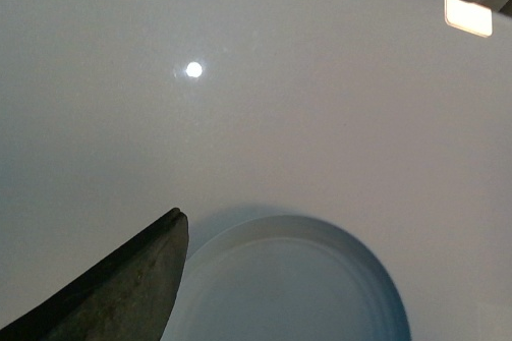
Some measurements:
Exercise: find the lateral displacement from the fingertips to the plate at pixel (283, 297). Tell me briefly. 34 mm left to line up with the plate.
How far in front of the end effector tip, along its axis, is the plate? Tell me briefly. 135 mm from the fingertips.
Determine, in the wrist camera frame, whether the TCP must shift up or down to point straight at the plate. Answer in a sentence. Shift down.
